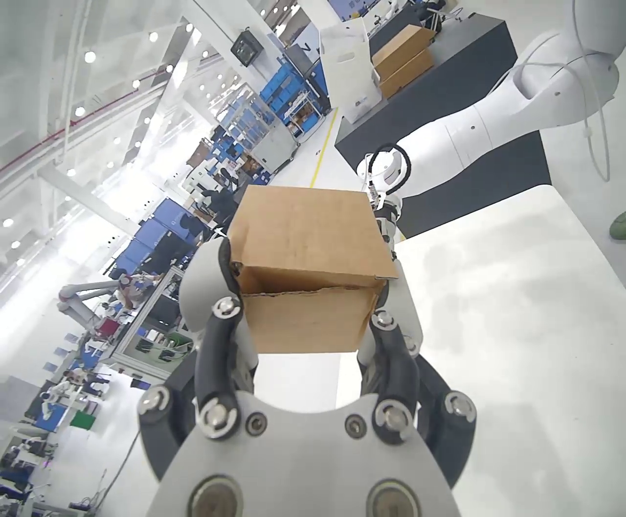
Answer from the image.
Depth reading at the surface at x=515, y=37? (Unit: meters) Number only. 2.15
Can you estimate how far the surface at x=282, y=56 is from the surface at x=151, y=50? (Unit: meters) Number only. 3.63
Find the real distance, not the image one, between the surface at x=538, y=306 and the surface at x=121, y=56. (Unit: meters) Number only. 9.23
Find the depth of the surface at x=406, y=39. (Unit: meters) Number only. 0.84
Find the depth of the surface at x=121, y=56. (Unit: meters) Number only. 5.59
